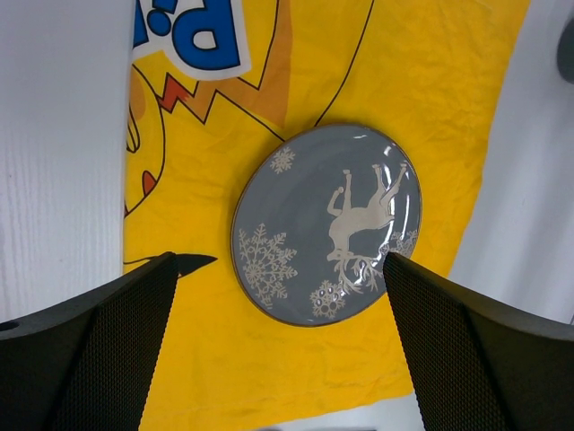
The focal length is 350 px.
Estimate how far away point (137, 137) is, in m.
0.275
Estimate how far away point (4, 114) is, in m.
0.243
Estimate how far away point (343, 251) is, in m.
0.378
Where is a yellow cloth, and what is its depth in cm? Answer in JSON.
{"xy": [421, 81], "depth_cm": 35.6}
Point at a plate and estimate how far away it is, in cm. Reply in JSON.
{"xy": [332, 202], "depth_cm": 35.5}
